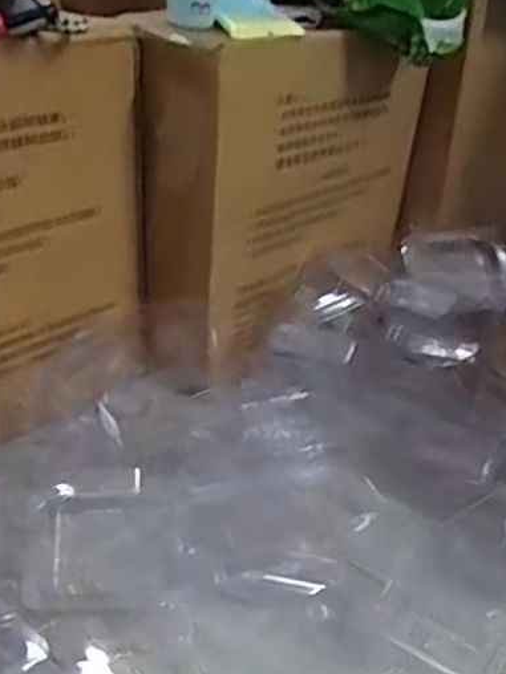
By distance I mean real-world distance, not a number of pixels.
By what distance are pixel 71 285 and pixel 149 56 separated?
0.170 meters

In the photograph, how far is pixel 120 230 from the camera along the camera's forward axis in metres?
0.604

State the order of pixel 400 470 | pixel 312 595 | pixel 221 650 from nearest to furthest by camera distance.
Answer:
pixel 221 650 < pixel 312 595 < pixel 400 470

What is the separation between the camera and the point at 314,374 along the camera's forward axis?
62.1 cm

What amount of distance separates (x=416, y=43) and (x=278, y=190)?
0.149 m

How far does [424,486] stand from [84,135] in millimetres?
343

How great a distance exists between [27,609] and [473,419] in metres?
0.375

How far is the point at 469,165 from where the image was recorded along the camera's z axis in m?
0.801

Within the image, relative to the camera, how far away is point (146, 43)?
0.581 m

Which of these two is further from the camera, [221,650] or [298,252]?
[298,252]

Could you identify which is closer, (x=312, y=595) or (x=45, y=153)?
(x=312, y=595)

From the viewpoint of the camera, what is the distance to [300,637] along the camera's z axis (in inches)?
17.41

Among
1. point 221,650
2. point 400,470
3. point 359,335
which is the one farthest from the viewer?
point 359,335

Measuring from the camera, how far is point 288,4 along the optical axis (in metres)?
0.686

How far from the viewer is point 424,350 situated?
65.6 cm

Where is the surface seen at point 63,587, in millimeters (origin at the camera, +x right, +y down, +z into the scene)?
(-108, 142, 437)

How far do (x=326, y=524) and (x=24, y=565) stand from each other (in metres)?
0.195

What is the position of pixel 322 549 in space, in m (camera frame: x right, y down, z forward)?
(0.045, 0.138, 0.501)

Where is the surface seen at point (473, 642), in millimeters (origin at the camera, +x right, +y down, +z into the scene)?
(131, 181, 452)

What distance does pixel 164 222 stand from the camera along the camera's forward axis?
610 millimetres

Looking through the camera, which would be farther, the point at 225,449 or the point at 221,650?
the point at 225,449

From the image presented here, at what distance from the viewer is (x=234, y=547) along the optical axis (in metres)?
0.484

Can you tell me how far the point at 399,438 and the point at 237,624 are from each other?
0.720ft
